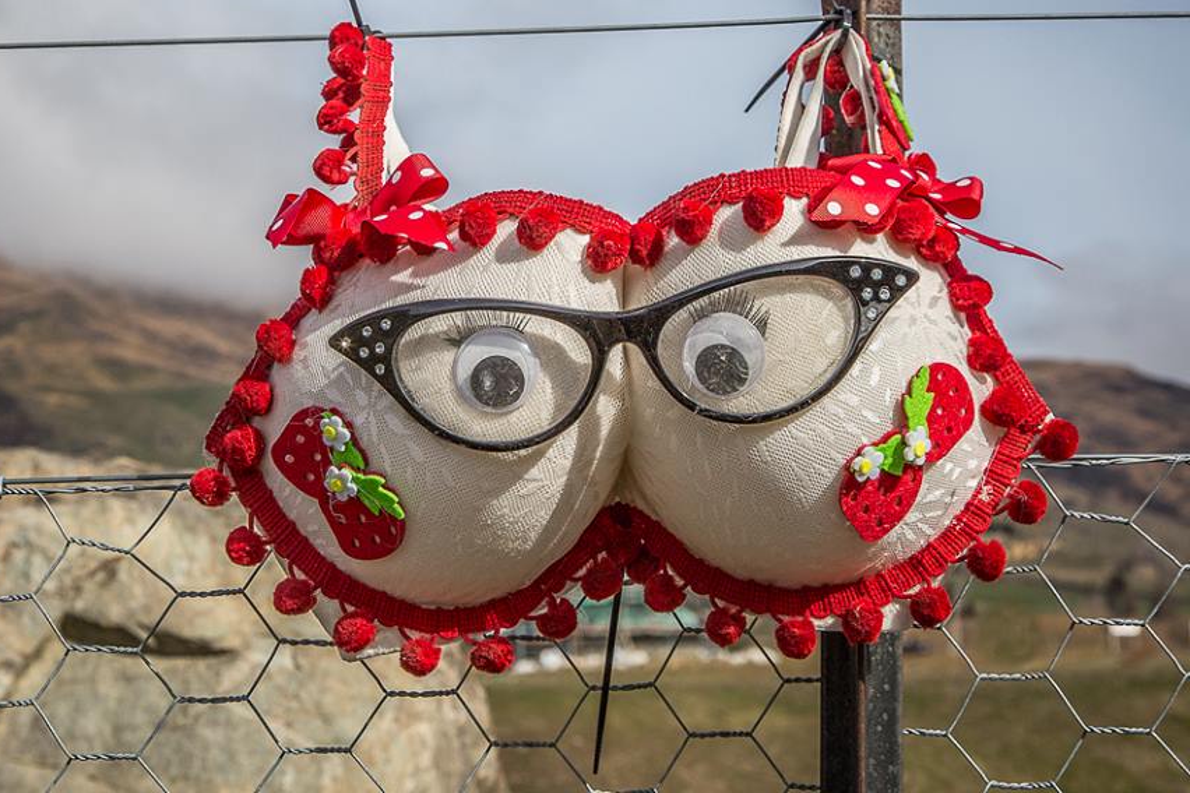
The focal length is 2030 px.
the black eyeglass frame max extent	13.7 centimeters
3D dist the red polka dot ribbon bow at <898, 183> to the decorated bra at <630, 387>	8.1 centimeters
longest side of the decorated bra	19.0 centimeters
